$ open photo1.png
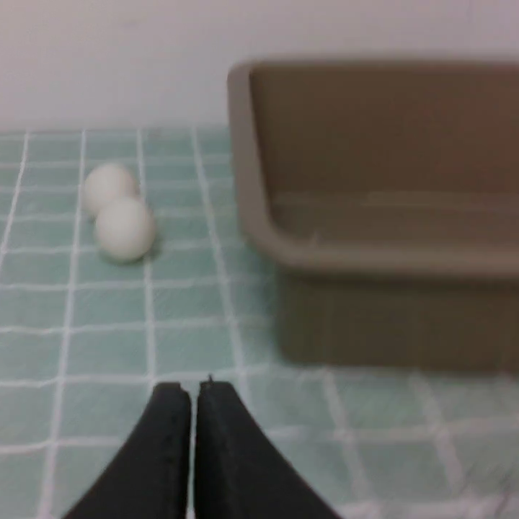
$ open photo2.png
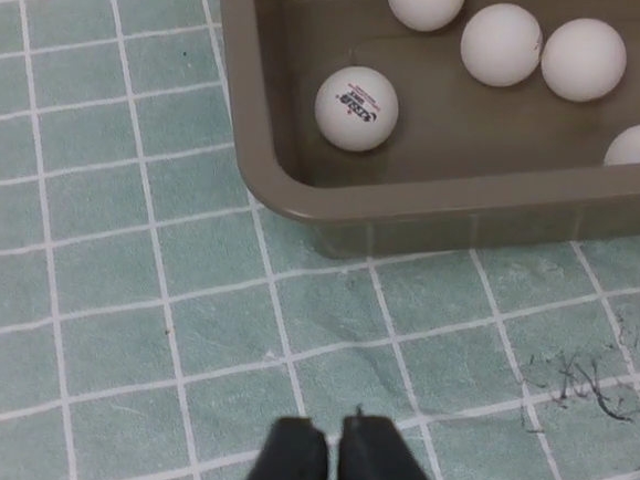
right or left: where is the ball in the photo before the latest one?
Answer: Left
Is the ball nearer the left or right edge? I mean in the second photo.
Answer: Right
